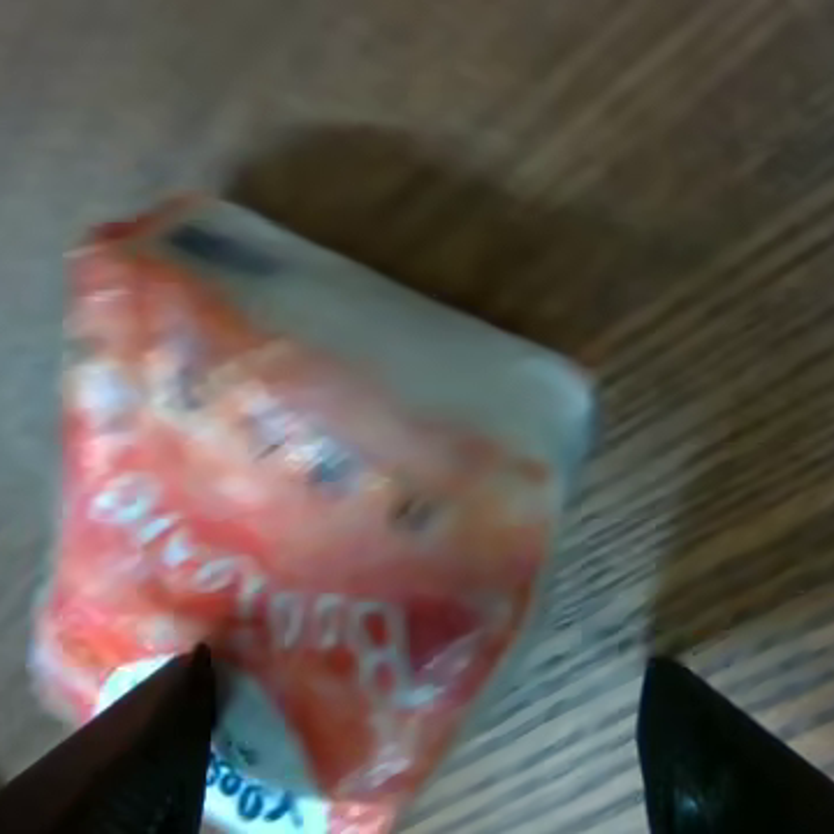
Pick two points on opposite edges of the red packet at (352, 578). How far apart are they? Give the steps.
Real size ~ 5.4 cm
Opposite edges: (66, 445), (509, 652)
Apparent size = sqrt((509 - 66)**2 + (652 - 445)**2) = 489 px
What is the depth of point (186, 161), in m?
0.091
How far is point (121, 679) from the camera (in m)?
0.093
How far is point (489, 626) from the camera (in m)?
0.074
